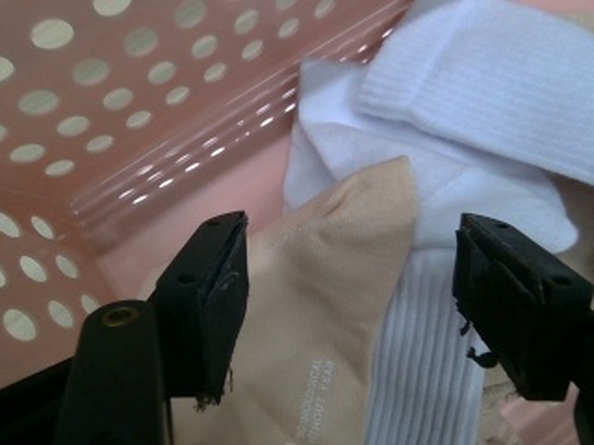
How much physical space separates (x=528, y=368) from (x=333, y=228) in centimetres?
6.0

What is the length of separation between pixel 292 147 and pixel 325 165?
0.019 metres

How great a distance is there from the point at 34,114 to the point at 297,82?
0.289ft

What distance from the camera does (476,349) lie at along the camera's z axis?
118 mm

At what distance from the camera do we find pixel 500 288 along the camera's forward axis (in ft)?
0.250

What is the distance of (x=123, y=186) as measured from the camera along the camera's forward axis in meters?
0.154

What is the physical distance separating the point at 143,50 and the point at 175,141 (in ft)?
0.151

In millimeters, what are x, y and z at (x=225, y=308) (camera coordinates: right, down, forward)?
(-14, 18, 83)

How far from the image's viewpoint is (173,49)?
117 mm

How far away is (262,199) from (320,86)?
0.047 meters

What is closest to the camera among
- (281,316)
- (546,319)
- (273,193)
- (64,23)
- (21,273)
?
(546,319)

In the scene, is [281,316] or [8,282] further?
[281,316]

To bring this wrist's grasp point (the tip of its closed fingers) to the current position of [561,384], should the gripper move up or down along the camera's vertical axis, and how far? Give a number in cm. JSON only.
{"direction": "down", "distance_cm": 2.1}

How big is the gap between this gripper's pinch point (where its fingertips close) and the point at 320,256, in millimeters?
11

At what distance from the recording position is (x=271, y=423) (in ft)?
0.441

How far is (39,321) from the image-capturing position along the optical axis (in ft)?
0.350

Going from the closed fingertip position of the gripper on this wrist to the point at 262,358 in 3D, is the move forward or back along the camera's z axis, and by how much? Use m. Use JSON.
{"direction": "forward", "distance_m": 0.021}

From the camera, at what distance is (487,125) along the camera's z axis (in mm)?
124

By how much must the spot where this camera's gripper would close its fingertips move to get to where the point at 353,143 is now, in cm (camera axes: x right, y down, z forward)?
(0.3, -3.4, 2.0)

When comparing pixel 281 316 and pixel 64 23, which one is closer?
pixel 64 23

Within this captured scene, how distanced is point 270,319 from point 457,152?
0.081 m

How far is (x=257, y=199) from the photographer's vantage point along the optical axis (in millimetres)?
156

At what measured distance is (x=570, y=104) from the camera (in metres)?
0.117

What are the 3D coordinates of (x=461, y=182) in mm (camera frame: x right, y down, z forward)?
(48, -12, 116)

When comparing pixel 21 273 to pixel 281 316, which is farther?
pixel 281 316

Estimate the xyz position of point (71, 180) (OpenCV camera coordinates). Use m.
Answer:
(-0.079, -0.015, 0.144)

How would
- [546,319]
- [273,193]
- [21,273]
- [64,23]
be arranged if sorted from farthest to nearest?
1. [273,193]
2. [21,273]
3. [64,23]
4. [546,319]
